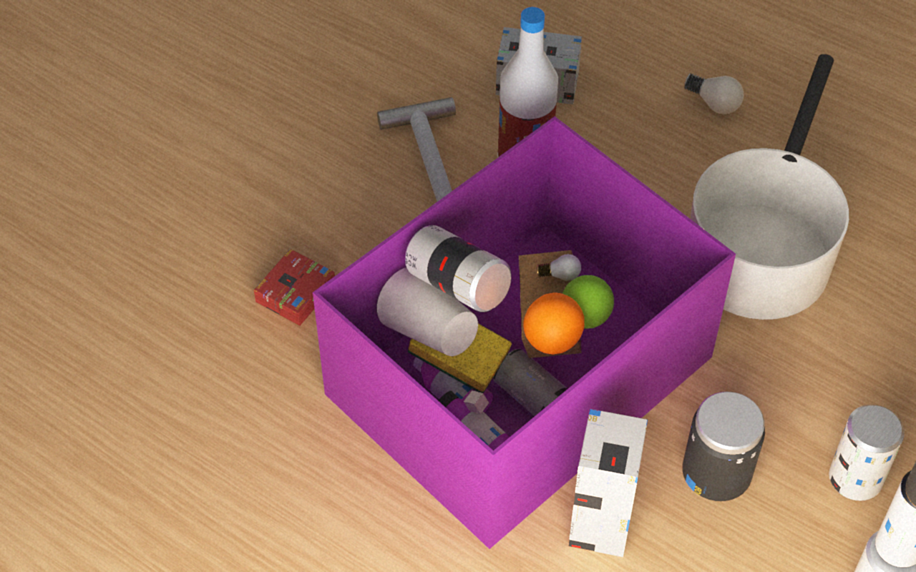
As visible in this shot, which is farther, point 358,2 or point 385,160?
point 358,2

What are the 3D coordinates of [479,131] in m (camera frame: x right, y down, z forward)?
(0.031, -0.221, 2.319)

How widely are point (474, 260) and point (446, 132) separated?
48.4 cm

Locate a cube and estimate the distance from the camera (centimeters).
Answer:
[476,402], 193.1 centimeters

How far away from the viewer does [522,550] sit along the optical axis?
192.6cm

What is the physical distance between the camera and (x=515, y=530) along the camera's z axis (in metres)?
1.942

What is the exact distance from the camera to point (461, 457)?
1823mm

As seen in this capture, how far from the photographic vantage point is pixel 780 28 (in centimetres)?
244.5

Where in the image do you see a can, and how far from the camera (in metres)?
(458, 268), 1.879 metres

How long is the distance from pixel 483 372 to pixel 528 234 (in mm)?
280

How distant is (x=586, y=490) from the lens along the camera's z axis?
1814 mm

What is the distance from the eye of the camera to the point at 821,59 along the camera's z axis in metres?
2.209

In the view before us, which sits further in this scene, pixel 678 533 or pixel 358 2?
pixel 358 2

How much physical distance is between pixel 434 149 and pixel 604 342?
38.4cm

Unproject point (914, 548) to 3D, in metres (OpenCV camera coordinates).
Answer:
(0.490, 0.282, 1.740)

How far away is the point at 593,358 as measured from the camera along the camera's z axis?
6.843 feet

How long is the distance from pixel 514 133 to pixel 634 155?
219 millimetres

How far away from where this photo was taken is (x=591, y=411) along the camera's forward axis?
181.9cm

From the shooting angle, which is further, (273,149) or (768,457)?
(273,149)
